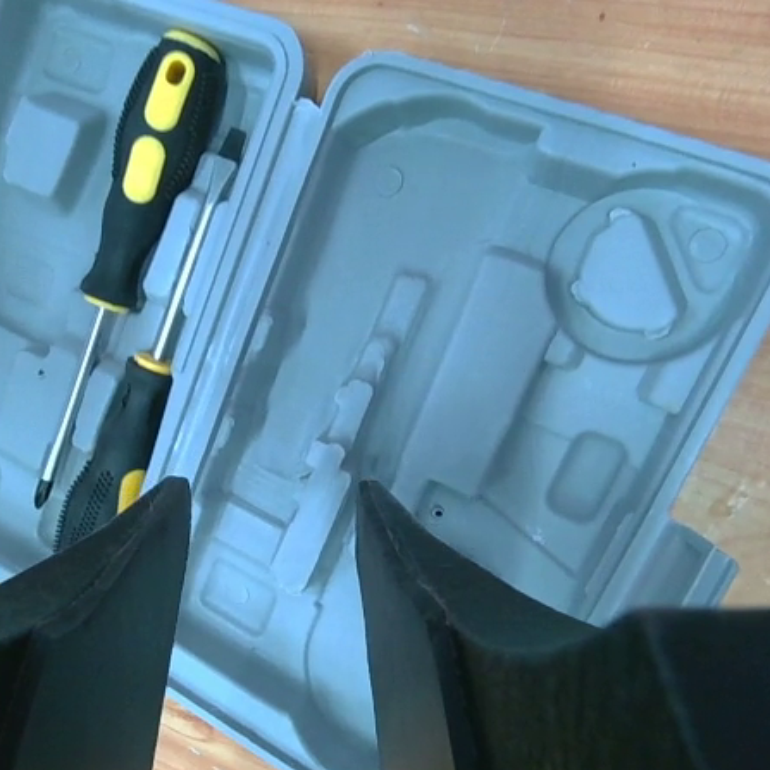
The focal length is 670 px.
[INFO] required lateral move for the yellow-and-black screwdriver at (176,95): left
[INFO] fingertips to the yellow-and-black screwdriver at (176,95) along approach axis: 0.110 meters
[INFO] fingertip-to-tool case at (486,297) distance: 0.079 meters
